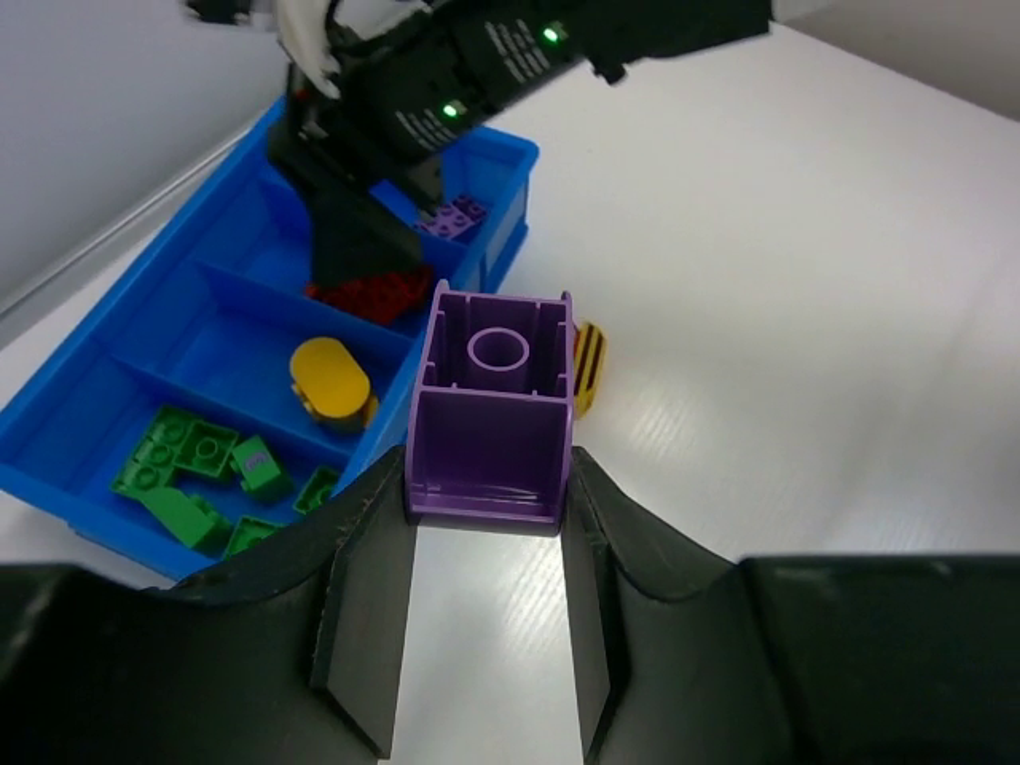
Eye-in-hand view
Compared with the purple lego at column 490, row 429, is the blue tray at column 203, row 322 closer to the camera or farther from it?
Farther

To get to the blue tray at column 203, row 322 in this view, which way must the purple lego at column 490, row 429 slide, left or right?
Left

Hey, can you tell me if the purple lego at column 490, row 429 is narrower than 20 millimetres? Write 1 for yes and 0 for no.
0

